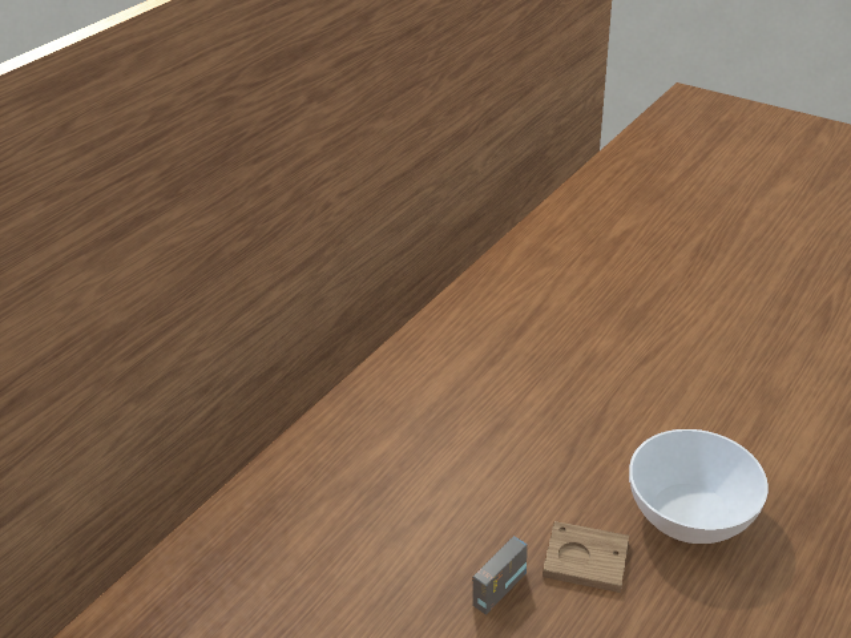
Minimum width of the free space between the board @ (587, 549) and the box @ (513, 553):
1.6 cm
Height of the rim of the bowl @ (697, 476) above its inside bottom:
5.2 cm
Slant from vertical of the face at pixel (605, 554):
89°
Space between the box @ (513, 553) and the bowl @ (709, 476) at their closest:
12.0 cm
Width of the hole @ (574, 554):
3.1 cm
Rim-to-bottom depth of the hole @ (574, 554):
0.5 cm
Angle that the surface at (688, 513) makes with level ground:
0°
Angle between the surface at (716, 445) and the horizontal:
77°
